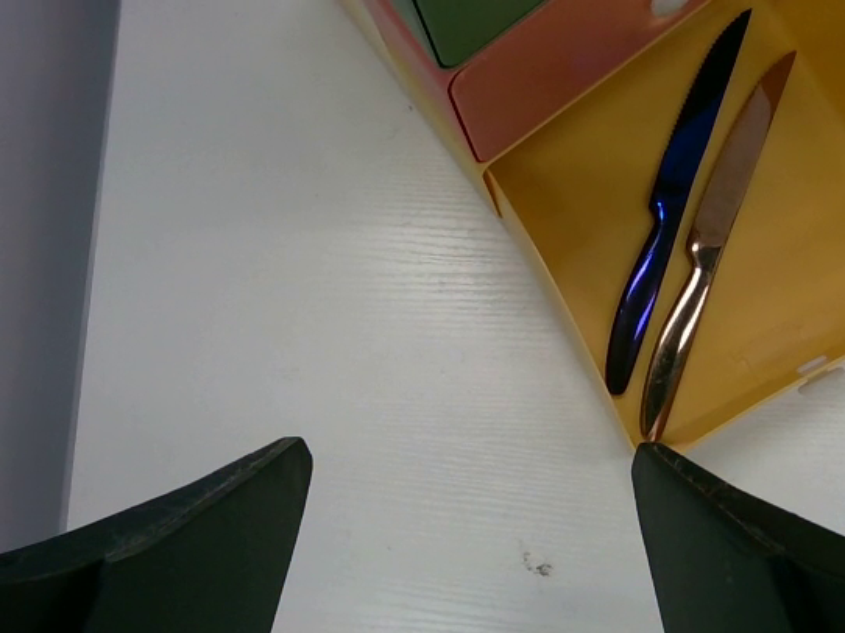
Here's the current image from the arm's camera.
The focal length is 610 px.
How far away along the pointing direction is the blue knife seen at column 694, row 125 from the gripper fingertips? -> Approximately 23.0 centimeters.
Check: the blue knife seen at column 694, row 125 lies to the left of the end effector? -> no
